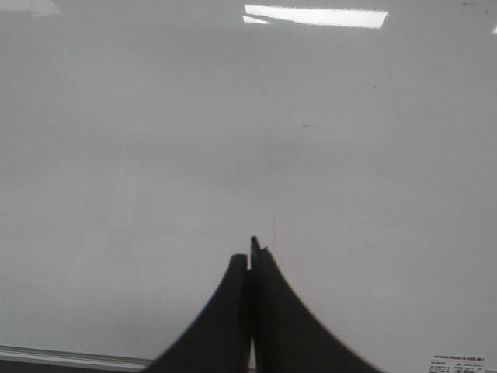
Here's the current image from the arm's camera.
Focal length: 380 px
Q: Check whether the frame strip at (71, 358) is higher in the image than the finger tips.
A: no
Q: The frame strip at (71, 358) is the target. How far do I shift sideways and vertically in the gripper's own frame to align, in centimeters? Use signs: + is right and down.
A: -17.6, 22.8
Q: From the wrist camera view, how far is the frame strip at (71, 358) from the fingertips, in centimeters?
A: 34.8
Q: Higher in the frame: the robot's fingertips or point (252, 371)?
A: the robot's fingertips
